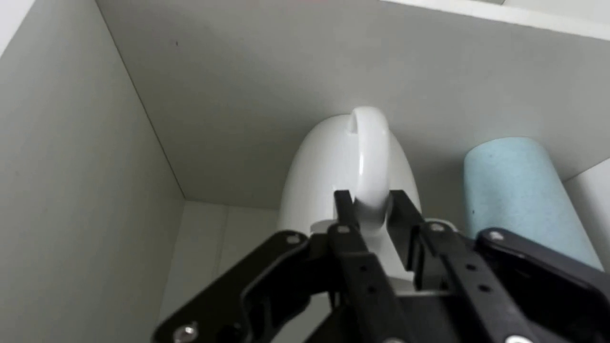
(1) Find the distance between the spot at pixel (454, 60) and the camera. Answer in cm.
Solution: 19.1 centimetres
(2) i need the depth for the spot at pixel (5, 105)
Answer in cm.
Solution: 12.0 centimetres
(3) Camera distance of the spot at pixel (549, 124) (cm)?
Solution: 23.5 centimetres
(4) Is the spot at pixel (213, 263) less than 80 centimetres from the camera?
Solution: yes
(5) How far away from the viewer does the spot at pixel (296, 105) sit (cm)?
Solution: 23.1 centimetres
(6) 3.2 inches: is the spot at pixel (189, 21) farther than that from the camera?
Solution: yes
